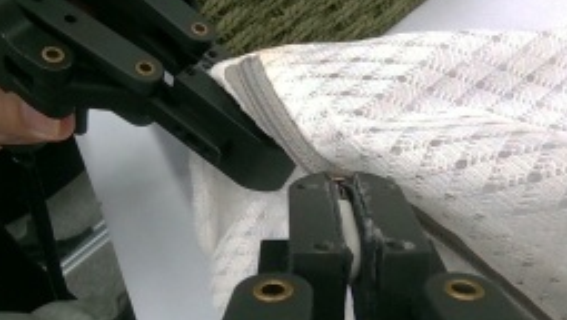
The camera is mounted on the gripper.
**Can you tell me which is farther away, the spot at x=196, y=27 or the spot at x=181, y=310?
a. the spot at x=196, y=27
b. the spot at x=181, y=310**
b

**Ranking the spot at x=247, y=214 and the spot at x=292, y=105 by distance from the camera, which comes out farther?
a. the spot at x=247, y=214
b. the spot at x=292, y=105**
a

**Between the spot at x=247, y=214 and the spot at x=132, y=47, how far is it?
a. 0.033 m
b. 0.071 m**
b

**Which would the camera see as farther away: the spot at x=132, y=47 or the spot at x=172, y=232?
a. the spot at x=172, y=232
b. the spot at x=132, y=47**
a

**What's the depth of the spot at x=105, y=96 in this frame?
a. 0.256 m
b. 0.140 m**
b

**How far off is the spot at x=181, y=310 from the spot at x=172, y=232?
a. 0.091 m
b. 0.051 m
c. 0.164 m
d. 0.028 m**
b

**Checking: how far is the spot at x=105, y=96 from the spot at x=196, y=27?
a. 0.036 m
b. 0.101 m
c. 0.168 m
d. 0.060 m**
a

